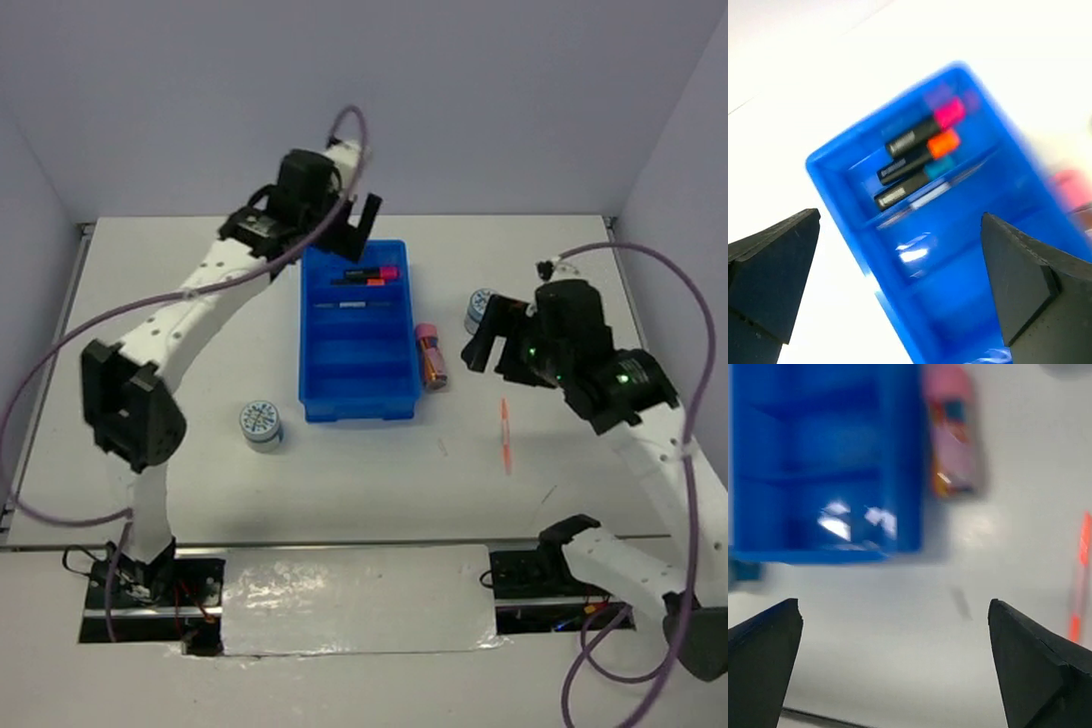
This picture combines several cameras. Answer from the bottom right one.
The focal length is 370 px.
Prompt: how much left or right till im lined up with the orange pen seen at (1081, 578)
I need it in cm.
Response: Taken left-right from the claw, the orange pen seen at (1081, 578) is located 16.0 centimeters right.

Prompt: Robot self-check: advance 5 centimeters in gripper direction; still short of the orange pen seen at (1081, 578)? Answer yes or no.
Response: Yes

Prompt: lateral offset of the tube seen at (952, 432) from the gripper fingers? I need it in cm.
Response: To line the gripper up with the tube seen at (952, 432), it needs to move 4.5 centimeters right.

